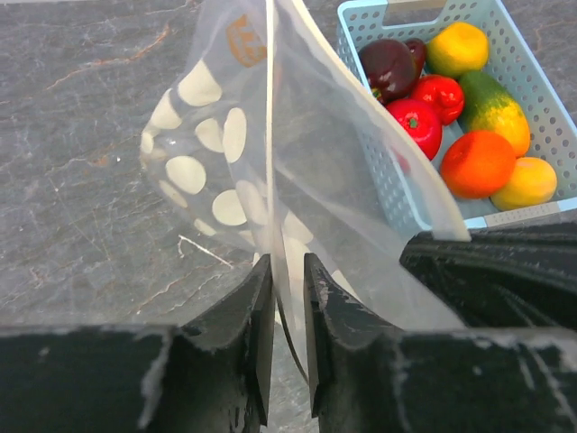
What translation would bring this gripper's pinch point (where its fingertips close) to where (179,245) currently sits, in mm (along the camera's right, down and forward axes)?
(-119, 13, 225)

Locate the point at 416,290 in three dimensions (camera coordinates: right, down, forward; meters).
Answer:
(0.131, 0.080, 0.376)

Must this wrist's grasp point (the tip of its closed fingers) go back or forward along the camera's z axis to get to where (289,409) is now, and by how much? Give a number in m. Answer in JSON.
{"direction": "forward", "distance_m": 0.176}

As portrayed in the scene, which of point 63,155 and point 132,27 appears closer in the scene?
point 63,155

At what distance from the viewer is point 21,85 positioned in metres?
0.434

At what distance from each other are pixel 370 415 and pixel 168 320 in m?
0.343

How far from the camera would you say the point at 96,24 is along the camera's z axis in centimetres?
47.7

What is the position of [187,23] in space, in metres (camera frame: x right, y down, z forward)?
(-0.149, -0.269, 0.489)

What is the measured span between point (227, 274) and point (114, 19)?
39.7cm

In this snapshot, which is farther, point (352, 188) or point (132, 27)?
point (132, 27)

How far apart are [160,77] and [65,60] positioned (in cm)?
12.6

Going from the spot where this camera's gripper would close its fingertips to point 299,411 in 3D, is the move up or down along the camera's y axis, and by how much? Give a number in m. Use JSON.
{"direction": "down", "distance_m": 0.163}

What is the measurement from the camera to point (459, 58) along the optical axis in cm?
42.6

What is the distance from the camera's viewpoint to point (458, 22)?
1.498 feet

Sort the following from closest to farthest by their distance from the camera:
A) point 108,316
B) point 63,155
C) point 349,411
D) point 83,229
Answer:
1. point 349,411
2. point 108,316
3. point 83,229
4. point 63,155

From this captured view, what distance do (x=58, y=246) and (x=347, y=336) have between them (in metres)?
0.390

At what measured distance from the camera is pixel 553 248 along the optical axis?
98 mm

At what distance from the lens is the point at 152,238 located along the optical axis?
375 mm

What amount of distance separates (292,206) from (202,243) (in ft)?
0.351

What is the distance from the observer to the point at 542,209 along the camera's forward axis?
1.071ft

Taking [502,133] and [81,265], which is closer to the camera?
[81,265]

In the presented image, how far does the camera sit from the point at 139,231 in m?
0.377

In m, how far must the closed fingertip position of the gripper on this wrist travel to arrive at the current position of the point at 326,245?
0.240

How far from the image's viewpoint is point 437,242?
12.7 centimetres

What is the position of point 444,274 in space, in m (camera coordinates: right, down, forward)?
(0.053, 0.021, 0.123)

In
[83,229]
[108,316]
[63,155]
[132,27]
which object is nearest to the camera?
[108,316]

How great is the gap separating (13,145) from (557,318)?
51.4 centimetres
